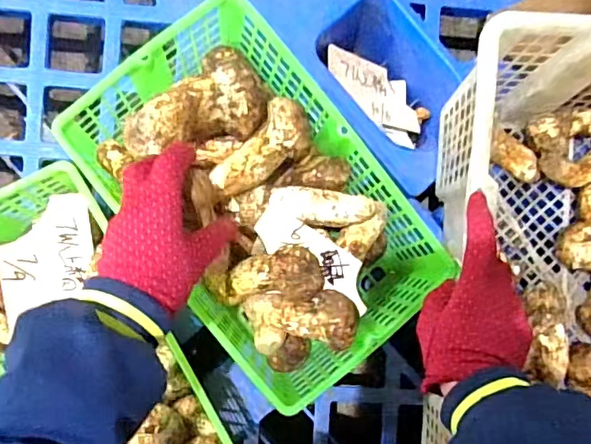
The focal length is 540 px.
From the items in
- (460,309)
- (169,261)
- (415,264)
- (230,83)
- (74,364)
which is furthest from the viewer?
(415,264)

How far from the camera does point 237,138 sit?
49.6cm

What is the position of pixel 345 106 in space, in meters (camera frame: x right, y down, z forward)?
(0.054, -0.126, 0.619)

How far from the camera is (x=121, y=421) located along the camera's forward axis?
0.302 m

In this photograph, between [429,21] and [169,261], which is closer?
[169,261]

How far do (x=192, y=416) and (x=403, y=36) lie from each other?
485 mm

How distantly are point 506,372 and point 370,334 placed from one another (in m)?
0.136

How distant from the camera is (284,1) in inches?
23.93

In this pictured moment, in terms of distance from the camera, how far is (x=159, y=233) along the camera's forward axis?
371 millimetres

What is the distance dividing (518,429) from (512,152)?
0.341m

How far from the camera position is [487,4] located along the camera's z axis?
63.4cm

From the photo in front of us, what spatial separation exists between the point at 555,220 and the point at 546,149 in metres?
0.086

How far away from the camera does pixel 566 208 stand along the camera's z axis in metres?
0.609

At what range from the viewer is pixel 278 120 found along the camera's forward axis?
48.1cm

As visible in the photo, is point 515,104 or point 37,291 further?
point 515,104

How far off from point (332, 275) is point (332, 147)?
0.123 meters

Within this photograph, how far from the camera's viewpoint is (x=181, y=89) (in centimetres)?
46.2

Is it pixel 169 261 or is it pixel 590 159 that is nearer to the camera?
pixel 169 261

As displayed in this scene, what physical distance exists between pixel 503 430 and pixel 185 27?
1.389ft

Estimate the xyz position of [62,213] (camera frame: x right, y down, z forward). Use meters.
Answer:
(-0.224, -0.007, 0.509)

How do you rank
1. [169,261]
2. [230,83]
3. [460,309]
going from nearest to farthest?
[169,261] < [460,309] < [230,83]

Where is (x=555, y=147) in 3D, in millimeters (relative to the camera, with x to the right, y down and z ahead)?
(268, -74, 577)

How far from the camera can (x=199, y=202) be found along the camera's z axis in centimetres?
43.1
